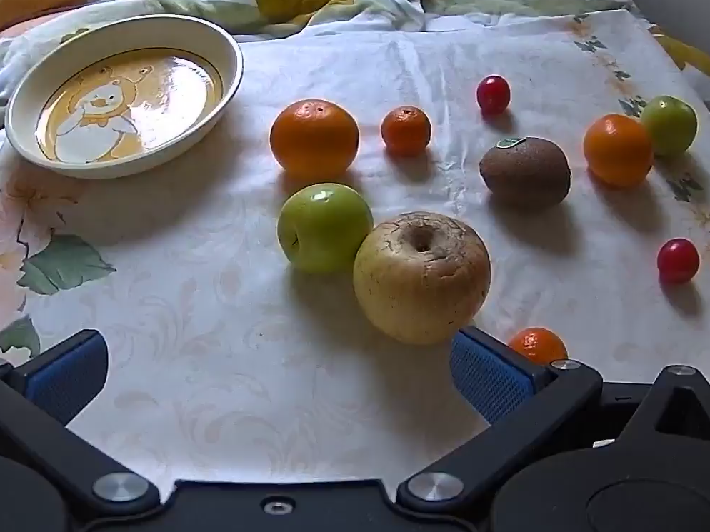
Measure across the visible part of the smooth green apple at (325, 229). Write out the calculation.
Real size ≈ 5.0 cm
Edges: (325, 183), (325, 273)
Apparent size = 273 - 183 = 90 px
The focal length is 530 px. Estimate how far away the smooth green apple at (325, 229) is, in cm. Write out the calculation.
Distance = focal length * real size / apparent size = 530 * 5.0 / 90 = 29.4 cm
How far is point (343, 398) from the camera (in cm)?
26.4
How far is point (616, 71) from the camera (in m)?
0.426
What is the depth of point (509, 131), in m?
0.380
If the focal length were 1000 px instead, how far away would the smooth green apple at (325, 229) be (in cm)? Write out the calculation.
Distance = focal length * real size / apparent size = 1000 * 5.0 / 90 = 55.6 cm
